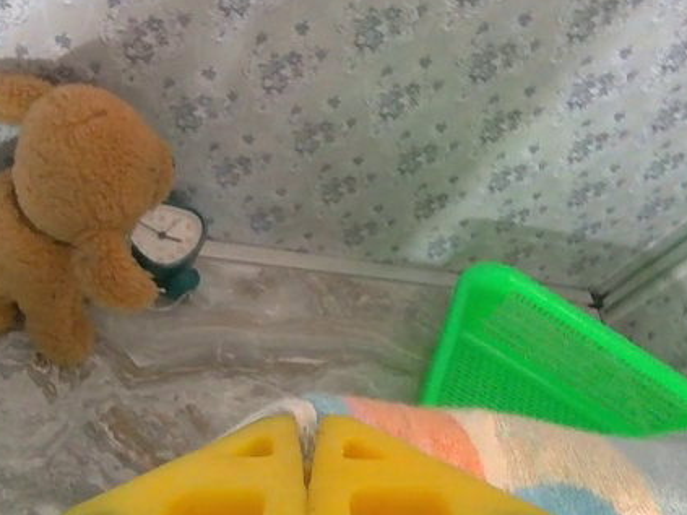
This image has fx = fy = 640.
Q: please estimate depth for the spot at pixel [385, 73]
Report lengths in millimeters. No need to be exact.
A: 550 mm
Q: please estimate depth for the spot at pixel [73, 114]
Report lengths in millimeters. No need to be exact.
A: 420 mm
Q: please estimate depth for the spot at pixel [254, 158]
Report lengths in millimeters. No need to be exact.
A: 611 mm
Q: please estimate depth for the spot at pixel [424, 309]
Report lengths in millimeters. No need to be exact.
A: 768 mm
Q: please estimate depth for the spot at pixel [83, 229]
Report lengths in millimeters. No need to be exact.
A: 436 mm
